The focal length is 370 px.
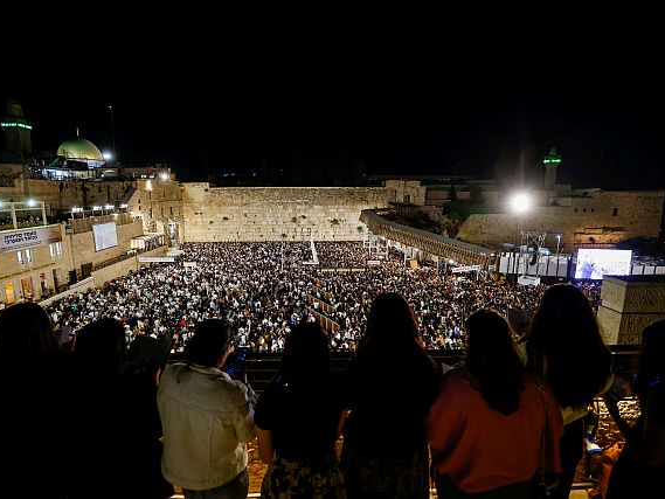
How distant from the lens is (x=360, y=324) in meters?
10.2

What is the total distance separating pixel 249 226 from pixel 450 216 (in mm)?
17951

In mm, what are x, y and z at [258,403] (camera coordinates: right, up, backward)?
(-356, -742, -1760)

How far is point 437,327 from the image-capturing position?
1015 cm

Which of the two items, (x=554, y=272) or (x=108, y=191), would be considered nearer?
(x=554, y=272)

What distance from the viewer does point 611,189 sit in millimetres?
28613

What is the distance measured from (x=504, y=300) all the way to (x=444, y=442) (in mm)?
11760

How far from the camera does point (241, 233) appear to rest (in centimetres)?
3435

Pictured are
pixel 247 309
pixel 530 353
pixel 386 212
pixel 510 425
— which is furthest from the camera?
pixel 386 212

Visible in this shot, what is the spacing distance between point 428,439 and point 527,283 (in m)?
14.8

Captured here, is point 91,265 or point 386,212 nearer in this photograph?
point 91,265

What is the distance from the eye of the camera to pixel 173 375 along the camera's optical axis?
1818 millimetres

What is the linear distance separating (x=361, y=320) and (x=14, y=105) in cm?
3419

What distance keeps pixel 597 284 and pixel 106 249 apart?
23.7m

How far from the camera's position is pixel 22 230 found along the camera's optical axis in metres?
13.8

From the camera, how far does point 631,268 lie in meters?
15.4

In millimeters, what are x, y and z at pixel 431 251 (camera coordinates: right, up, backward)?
(4964, -117, -18649)

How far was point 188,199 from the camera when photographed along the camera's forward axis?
108 feet

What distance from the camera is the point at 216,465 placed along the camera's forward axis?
6.30 ft

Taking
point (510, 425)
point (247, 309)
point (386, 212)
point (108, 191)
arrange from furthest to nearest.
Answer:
point (386, 212), point (108, 191), point (247, 309), point (510, 425)

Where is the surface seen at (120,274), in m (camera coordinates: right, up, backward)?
(-11.59, -1.34, -19.77)

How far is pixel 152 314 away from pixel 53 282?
8722mm

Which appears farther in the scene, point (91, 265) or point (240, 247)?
point (240, 247)
